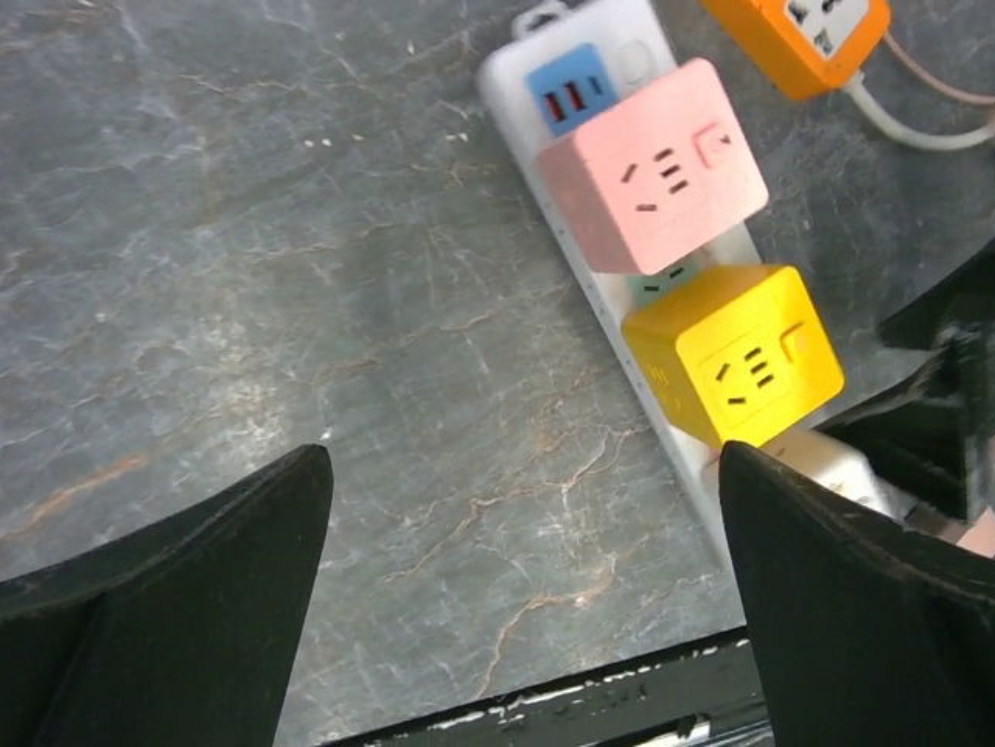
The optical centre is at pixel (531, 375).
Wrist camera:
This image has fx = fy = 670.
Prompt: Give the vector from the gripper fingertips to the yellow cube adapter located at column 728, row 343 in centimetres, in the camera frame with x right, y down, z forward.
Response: (7.8, -3.1, 11.0)

